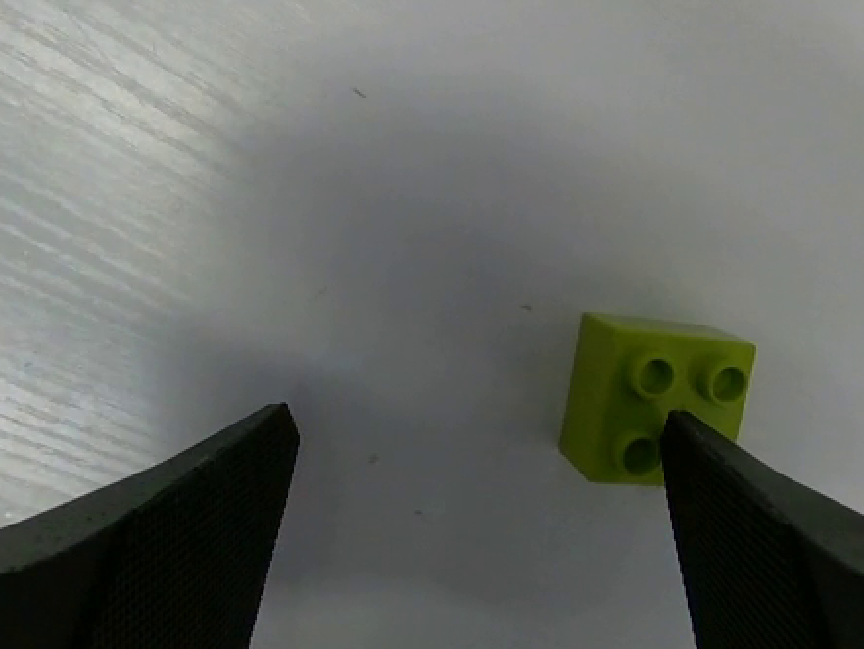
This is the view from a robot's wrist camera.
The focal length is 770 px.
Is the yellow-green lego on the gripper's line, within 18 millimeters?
No.
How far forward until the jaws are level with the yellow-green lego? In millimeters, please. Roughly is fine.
7
